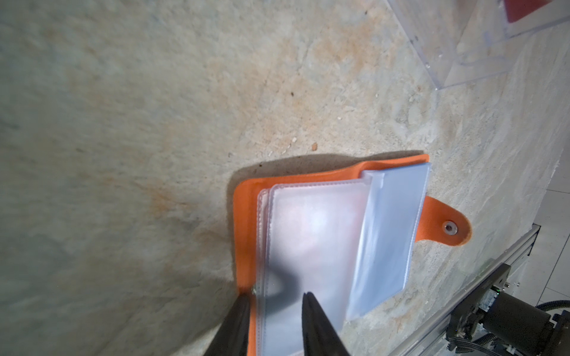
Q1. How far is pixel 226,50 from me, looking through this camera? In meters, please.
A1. About 0.067 metres.

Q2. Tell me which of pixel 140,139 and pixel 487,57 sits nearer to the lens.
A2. Pixel 140,139.

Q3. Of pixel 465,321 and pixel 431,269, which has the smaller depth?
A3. Pixel 431,269.

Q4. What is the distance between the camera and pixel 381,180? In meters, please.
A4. About 0.116 metres.

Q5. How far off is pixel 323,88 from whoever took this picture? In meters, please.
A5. About 0.090 metres.

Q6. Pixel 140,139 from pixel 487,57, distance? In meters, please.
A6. About 0.241 metres.

